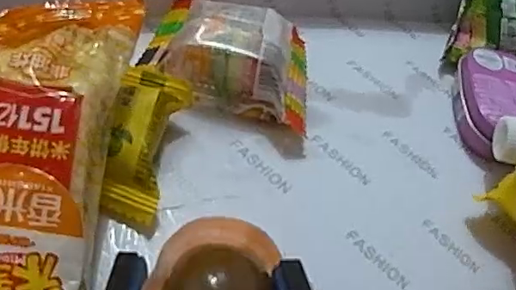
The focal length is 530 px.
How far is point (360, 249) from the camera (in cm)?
13.8
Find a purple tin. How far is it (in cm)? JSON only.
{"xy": [504, 100], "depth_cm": 16.2}
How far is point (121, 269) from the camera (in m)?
0.108
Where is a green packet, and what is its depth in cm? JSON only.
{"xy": [509, 14], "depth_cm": 18.1}
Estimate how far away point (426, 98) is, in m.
0.181
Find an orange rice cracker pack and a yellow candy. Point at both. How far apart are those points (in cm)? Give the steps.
Orange rice cracker pack: pixel (10, 169), depth ~ 10.7 cm
Yellow candy: pixel (138, 142), depth ~ 13.5 cm
Offset across the image ~ 2.5 cm
Depth offset = 13.5 - 10.7 = 2.8 cm
Total distance = sqrt(offset across the image**2 + depth offset**2) = sqrt(2.5**2 + 2.8**2) = 3.8 cm
